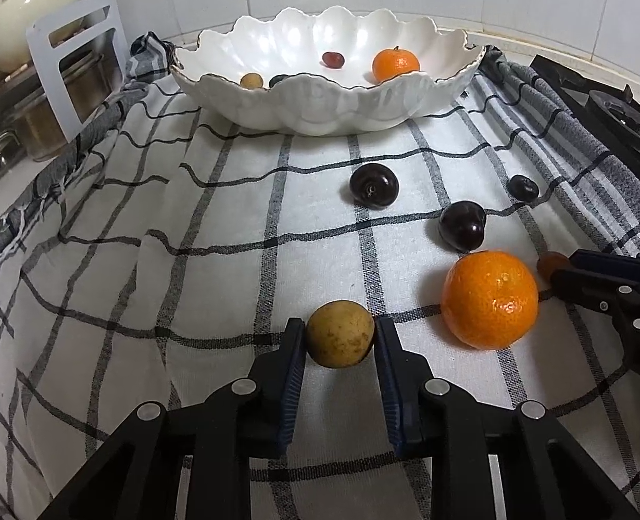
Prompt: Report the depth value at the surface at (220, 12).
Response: about 32.4 centimeters

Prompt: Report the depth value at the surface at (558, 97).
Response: about 20.3 centimeters

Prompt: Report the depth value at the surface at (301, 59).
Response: about 32.1 centimeters

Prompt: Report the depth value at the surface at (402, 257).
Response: about 16.4 centimeters

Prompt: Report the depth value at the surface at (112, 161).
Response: about 23.6 centimeters

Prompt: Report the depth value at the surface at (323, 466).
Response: about 10.7 centimeters

